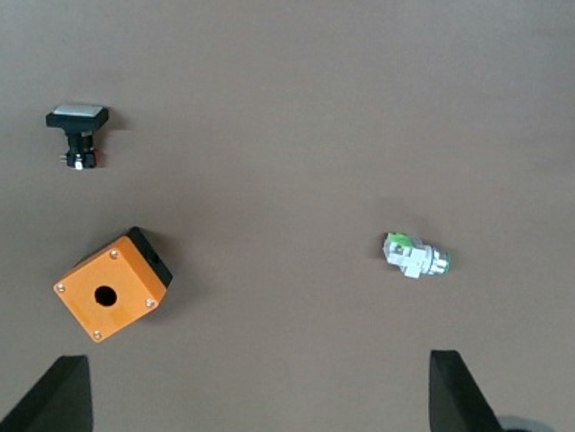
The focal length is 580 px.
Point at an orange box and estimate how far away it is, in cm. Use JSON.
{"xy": [119, 284], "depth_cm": 54.2}
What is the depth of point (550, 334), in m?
0.614
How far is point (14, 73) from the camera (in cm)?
56.7
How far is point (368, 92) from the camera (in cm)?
56.2
